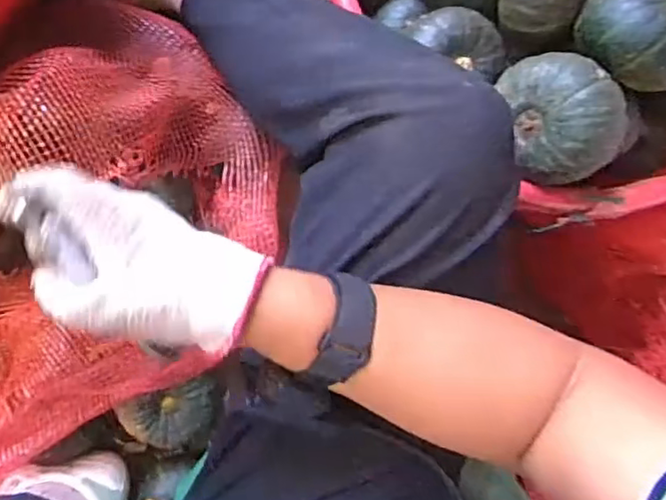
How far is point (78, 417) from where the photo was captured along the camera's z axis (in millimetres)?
560

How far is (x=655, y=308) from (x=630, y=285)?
3.1 centimetres

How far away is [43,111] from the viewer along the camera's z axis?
0.395m

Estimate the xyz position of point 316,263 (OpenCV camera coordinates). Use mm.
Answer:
(-16, 8, 425)

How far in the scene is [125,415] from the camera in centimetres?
60.4

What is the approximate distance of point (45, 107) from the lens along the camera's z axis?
395mm

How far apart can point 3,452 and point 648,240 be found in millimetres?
655

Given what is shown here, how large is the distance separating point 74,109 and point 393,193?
238 mm

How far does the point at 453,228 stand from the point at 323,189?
0.092 m

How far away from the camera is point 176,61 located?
22.06 inches

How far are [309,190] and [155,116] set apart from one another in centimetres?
15.3

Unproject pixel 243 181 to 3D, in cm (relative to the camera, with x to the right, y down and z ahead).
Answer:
(-9.1, -6.8, 58.1)

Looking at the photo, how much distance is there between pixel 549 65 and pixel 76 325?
40.3 cm

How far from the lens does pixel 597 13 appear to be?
1.664ft

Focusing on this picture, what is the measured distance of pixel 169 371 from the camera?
1.849 ft

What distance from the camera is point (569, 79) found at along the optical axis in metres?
0.496

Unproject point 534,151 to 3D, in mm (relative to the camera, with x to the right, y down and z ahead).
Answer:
(152, -83, 525)

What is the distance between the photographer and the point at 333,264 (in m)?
0.417
